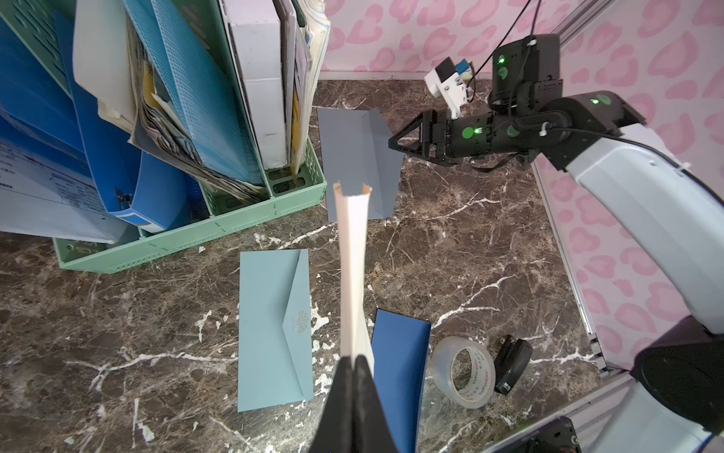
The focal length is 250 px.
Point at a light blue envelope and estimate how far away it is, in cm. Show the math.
Location: (275, 327)
Edges: (239, 331), (310, 329)
Span in the image = √((310 − 239)² + (331 − 329)²) = 71 px
Physical span ≈ 10.8 cm
Depth = focal length × physical span / span in the image = 250 × 10.8 / 71 = 38.0 cm
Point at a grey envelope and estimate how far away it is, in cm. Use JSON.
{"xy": [358, 157], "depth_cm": 50.3}
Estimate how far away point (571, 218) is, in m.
0.641
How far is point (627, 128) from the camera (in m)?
0.252
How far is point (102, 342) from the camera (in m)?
0.346
